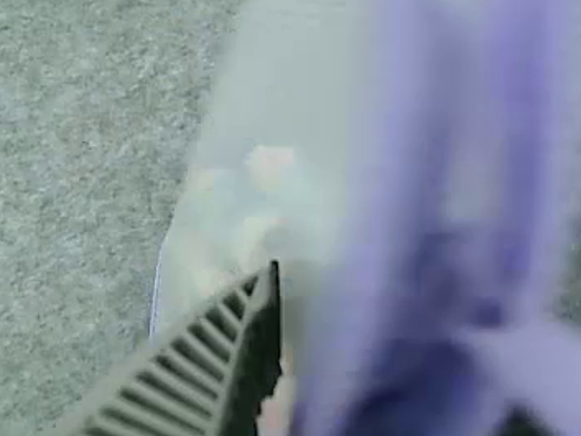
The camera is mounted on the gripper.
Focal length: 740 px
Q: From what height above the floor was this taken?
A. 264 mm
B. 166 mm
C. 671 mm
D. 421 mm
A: A.
